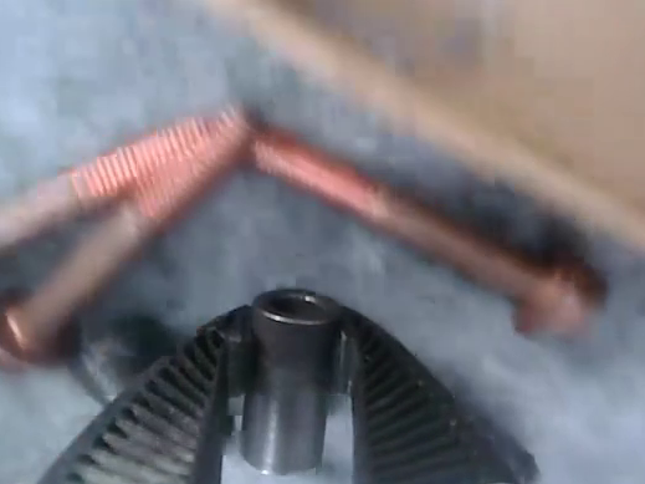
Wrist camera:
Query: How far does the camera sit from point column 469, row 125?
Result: 111 millimeters from the camera.
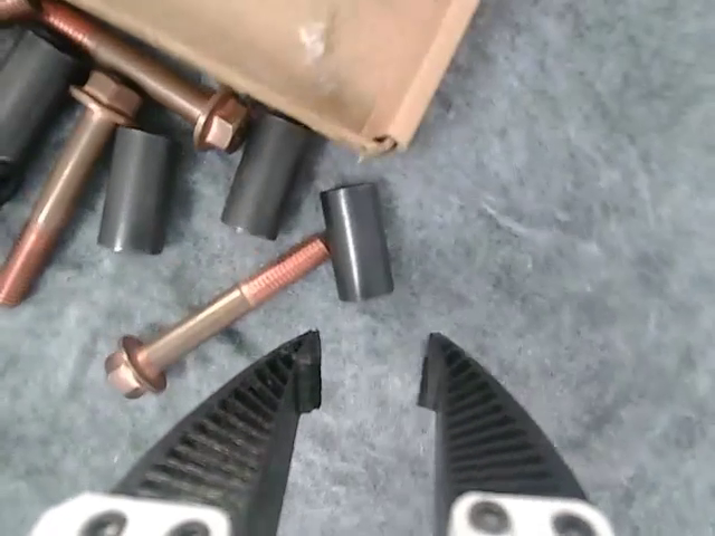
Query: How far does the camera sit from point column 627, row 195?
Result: 167 millimeters from the camera.
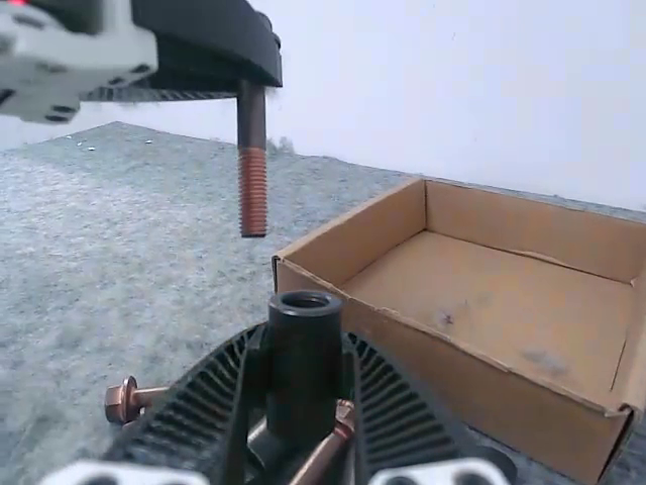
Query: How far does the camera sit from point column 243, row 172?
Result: 144 millimeters from the camera.
